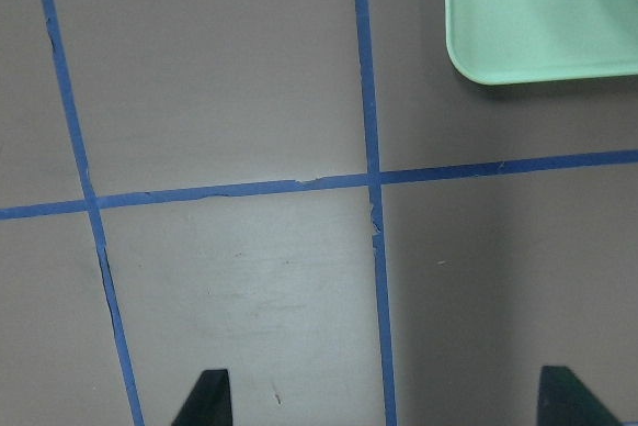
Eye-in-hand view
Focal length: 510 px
**Question:** Determine how far the end effector tips are from the rectangular mint-green tray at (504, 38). In cm, please.
**Answer:** 31.4 cm.

